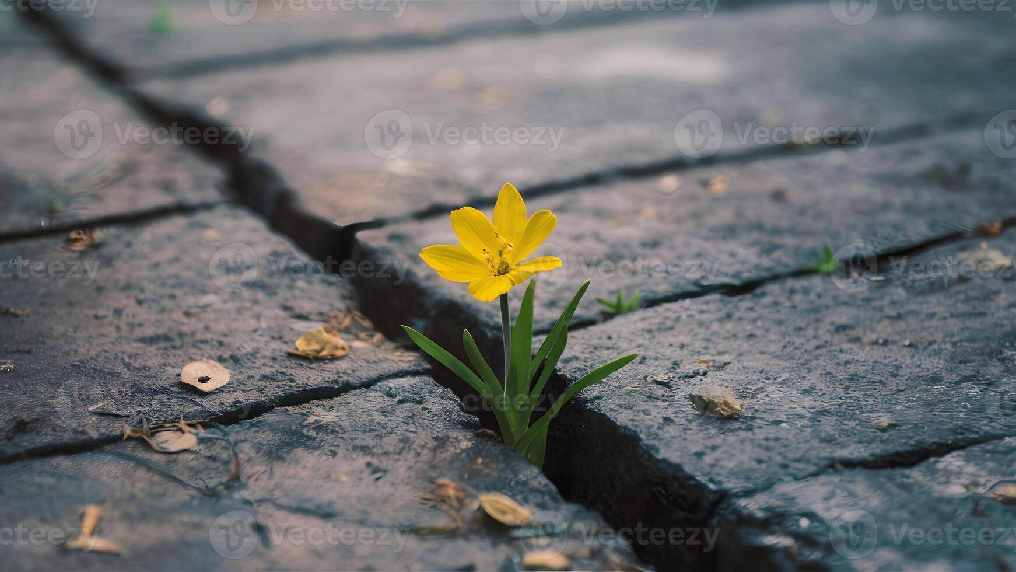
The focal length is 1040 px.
Could you estimate how far the green leaf seen at (521, 348) is from the camera?
[A] 0.35 m
[B] 0.84 m
[C] 0.54 m
[D] 0.22 m
Answer: [A]
Work out how long the yellow flower seen at (494, 247) is.
[A] 0.07 m
[B] 0.11 m
[C] 0.04 m
[D] 0.02 m
Answer: [C]
